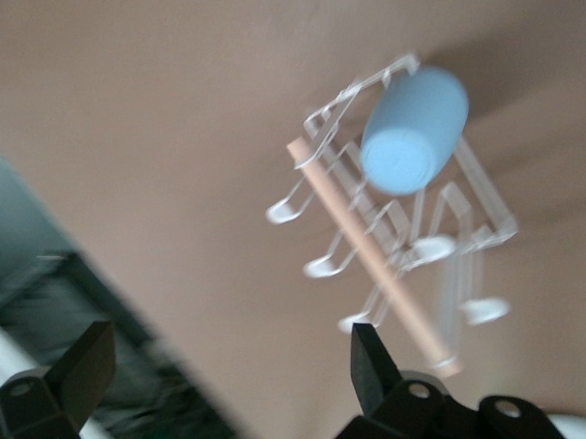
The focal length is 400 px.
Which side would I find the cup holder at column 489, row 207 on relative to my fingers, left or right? Right
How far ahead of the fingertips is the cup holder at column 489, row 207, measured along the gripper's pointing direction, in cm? Approx. 28.1 cm
